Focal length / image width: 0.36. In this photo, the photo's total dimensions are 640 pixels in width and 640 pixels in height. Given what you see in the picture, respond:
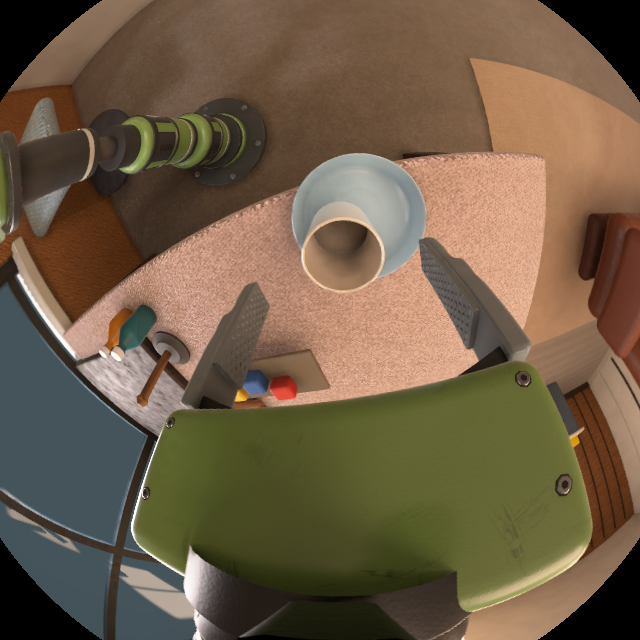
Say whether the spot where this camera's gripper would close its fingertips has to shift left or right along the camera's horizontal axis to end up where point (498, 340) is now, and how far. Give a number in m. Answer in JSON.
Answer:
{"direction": "right", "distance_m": 0.046}

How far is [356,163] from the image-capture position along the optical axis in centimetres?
24.2

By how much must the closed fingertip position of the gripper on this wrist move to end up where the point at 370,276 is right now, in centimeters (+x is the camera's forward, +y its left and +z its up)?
(7.9, -3.8, 1.4)

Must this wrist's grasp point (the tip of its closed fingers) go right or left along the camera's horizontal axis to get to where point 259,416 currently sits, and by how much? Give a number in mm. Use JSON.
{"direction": "left", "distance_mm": 26}

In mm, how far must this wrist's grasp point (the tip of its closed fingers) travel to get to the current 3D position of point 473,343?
89

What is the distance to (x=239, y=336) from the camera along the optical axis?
0.118m

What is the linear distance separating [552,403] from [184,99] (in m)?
1.358

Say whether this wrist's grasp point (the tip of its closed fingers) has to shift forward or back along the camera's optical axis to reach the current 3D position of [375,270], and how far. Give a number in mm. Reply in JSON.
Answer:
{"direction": "forward", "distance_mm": 75}

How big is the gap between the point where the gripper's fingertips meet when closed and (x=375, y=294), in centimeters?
26.6

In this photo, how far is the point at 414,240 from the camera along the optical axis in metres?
0.286

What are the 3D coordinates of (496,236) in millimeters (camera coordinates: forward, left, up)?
(300, -301, 142)

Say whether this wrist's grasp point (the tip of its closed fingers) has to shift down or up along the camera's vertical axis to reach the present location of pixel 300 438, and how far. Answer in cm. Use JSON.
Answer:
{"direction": "down", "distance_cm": 5.3}

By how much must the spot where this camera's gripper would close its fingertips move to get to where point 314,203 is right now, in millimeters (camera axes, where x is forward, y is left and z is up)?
(145, 19, 129)

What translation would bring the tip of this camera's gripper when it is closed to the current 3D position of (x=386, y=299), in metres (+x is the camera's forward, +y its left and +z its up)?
(0.257, -0.106, 0.008)

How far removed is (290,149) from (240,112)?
0.284 meters

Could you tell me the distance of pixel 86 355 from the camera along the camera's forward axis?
2.035ft

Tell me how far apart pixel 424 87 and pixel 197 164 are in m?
0.969

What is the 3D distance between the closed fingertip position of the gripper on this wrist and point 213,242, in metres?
0.290

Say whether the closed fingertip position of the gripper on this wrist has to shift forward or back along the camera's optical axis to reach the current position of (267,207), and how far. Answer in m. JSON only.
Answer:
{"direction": "forward", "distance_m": 0.164}

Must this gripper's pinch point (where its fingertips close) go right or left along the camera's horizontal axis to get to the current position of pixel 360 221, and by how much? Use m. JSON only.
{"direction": "right", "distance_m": 0.023}
